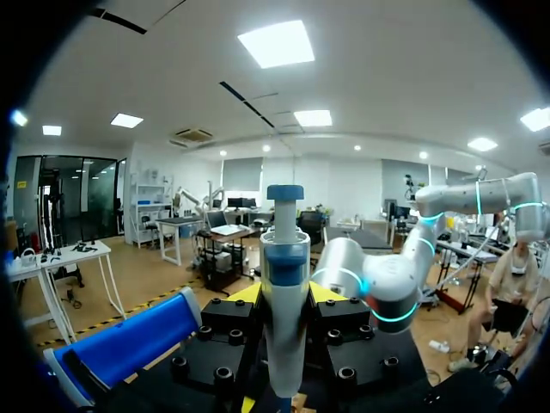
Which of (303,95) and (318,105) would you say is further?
(318,105)

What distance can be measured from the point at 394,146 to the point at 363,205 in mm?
1990

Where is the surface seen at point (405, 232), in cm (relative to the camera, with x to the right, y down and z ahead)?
(294.4, 42.4, 372.2)

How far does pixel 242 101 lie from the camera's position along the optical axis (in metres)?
2.30

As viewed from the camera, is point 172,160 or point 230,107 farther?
point 172,160

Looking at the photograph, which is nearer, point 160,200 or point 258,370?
point 258,370

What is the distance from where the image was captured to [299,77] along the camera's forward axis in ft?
5.53

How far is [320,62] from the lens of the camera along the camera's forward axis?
1.37m

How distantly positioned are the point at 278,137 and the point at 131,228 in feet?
13.86

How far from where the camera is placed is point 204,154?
5.10m

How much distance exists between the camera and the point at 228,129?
3.42 m

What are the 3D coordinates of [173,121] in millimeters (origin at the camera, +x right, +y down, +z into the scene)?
(-2095, -1769, 2652)

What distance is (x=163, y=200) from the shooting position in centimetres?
413.5

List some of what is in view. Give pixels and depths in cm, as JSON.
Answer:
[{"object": "pipette", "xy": [284, 319], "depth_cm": 9.5}]

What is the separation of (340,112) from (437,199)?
8.888 ft

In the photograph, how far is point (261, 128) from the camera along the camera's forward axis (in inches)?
137.37

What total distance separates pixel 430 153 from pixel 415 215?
6.466 ft

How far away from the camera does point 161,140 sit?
3.53 metres
